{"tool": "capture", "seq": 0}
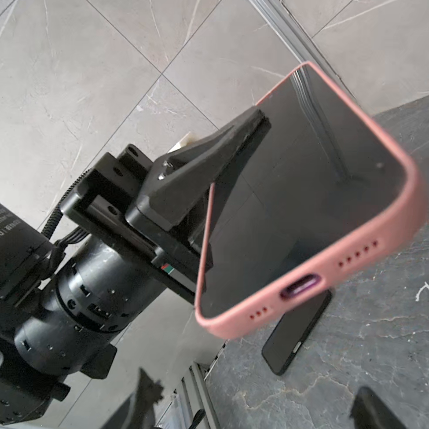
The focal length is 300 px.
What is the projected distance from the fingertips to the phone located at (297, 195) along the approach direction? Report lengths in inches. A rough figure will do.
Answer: 1 inch
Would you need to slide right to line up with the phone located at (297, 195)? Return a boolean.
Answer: True
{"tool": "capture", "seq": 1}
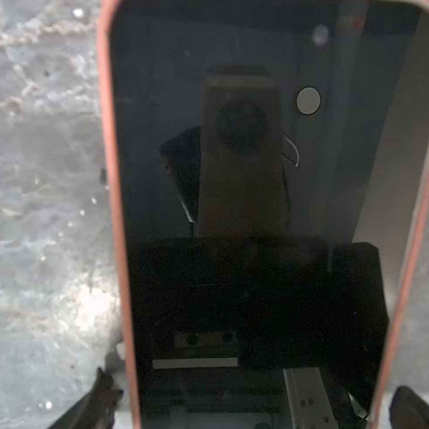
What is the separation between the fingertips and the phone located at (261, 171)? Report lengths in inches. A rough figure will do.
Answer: 3 inches
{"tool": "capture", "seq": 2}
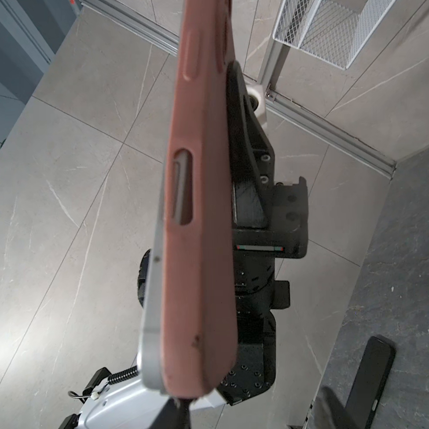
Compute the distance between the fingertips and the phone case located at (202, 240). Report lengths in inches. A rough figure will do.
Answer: 2 inches
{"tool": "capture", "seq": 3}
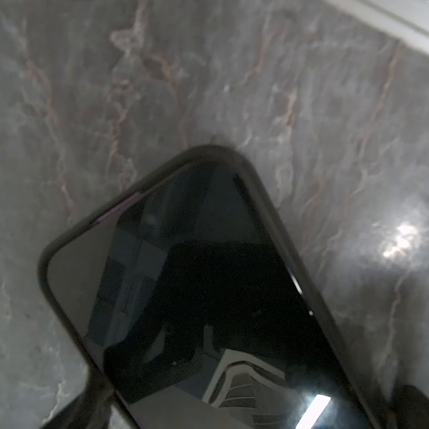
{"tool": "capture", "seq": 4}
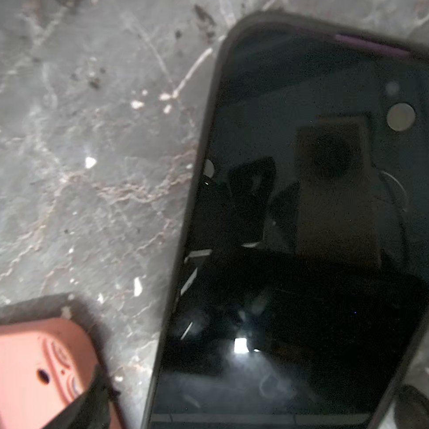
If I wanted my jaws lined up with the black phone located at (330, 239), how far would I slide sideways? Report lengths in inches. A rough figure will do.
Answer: Right: 1 inch
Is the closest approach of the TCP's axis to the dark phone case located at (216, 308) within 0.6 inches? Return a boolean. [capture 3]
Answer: False
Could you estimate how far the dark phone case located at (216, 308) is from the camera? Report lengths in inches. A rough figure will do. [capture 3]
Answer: 4 inches
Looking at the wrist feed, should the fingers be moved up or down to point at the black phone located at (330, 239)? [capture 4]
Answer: Up
